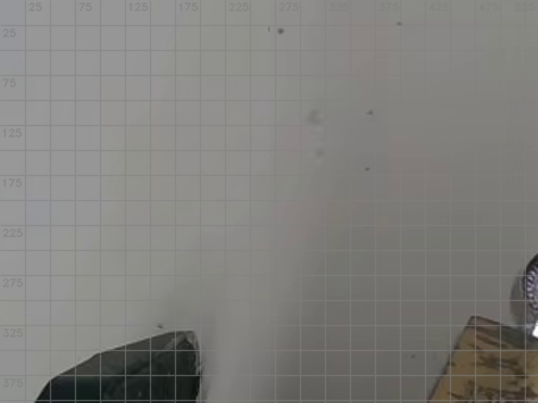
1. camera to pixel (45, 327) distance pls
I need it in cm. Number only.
12.3
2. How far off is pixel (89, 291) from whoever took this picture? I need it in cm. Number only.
12.4
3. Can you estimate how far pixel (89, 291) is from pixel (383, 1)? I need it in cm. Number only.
7.4
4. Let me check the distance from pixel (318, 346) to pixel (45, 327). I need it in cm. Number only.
4.5
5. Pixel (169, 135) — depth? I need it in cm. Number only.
13.7
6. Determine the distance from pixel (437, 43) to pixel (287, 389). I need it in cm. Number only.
6.7
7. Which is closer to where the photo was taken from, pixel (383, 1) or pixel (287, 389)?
pixel (287, 389)
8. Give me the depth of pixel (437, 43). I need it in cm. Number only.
13.2
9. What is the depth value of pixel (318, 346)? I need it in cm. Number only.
10.9
